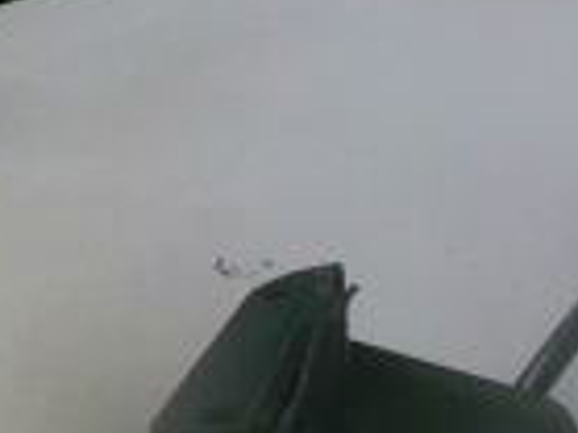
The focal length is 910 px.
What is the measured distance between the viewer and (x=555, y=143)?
0.33 metres

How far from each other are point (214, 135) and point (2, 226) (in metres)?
0.09

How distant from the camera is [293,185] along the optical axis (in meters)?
0.33

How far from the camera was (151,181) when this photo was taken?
0.36 m

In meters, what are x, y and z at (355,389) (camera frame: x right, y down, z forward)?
(0.011, 0.028, 0.145)

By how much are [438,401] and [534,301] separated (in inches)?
4.67

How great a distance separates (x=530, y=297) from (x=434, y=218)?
56 millimetres

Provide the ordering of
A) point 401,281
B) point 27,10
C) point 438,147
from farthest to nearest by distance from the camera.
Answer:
point 27,10 > point 438,147 > point 401,281

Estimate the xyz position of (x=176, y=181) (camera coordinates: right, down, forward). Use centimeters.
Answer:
(-3.9, -1.3, 35.5)

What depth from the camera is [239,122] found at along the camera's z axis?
391 mm

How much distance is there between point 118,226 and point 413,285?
114mm

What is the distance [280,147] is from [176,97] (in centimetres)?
8.2

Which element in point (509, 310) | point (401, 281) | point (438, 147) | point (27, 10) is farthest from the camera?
point (27, 10)

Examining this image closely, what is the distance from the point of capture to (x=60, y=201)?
13.99 inches

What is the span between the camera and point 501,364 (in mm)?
228

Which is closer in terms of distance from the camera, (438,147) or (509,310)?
(509,310)

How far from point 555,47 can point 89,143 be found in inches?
8.15

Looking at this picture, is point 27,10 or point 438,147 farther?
point 27,10

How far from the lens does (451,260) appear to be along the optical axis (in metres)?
0.27

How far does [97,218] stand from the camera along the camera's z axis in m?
0.34

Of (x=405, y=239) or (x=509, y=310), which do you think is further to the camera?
(x=405, y=239)

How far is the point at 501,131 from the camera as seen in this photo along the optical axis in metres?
0.34

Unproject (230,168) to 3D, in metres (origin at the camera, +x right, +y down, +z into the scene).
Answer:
(-0.020, -0.018, 0.356)
